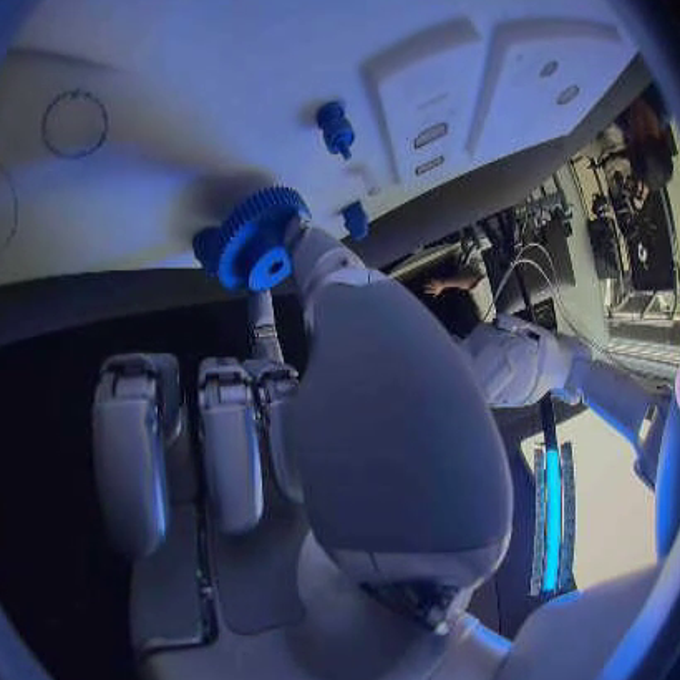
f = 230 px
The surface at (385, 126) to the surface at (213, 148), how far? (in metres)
0.087 metres
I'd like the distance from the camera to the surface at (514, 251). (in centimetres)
57.7 centimetres
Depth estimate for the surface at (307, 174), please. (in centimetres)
12.2 centimetres
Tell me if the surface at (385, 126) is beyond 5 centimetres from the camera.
yes
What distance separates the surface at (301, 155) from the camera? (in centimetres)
10.3 centimetres
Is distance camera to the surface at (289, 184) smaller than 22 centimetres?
yes
